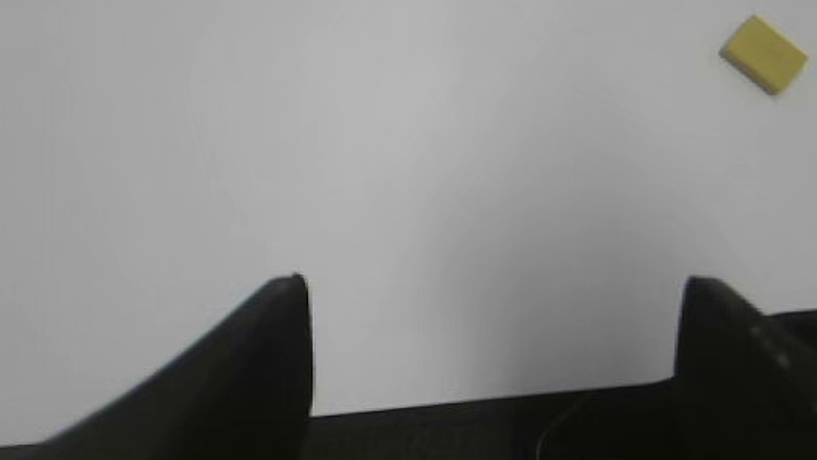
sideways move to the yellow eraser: right: 12cm
